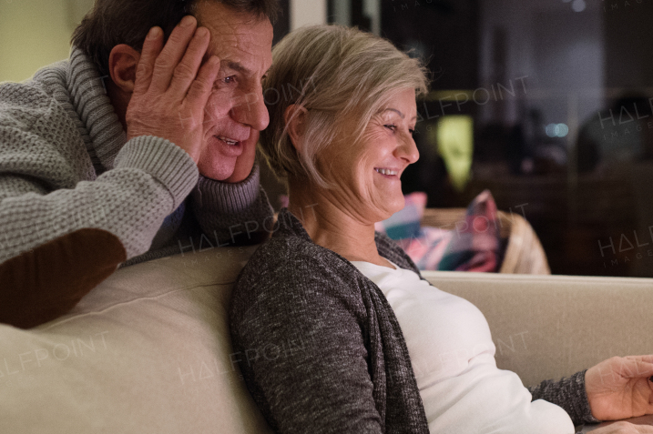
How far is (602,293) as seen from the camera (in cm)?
153

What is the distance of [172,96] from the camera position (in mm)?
1099

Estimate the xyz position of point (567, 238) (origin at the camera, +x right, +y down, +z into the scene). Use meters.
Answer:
(0.96, 0.09, 3.33)

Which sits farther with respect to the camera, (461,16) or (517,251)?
(461,16)

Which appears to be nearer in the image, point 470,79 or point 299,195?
point 299,195

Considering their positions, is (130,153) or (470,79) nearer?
(130,153)

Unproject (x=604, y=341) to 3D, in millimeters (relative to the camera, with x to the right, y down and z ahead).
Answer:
(501, 225, 1506)

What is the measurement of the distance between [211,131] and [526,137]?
7.56 ft

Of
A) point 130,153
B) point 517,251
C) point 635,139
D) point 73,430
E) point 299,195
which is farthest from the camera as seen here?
point 635,139

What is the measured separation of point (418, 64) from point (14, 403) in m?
0.81

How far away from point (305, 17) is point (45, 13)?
1170 mm

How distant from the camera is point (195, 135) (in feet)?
3.56

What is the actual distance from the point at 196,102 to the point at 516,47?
242 cm

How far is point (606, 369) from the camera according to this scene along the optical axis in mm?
1303

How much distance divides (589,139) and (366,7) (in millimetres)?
1031

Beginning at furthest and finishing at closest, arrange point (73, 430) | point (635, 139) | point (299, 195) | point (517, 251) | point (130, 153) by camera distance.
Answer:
1. point (635, 139)
2. point (517, 251)
3. point (299, 195)
4. point (130, 153)
5. point (73, 430)

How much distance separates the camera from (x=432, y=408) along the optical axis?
44.7 inches

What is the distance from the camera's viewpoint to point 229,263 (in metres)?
1.24

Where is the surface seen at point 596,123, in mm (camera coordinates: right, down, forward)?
(1046, -364, 3218)

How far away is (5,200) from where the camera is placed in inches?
36.4

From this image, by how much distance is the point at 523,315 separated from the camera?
1554 millimetres

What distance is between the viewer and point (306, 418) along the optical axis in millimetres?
980

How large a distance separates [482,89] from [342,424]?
2.56m
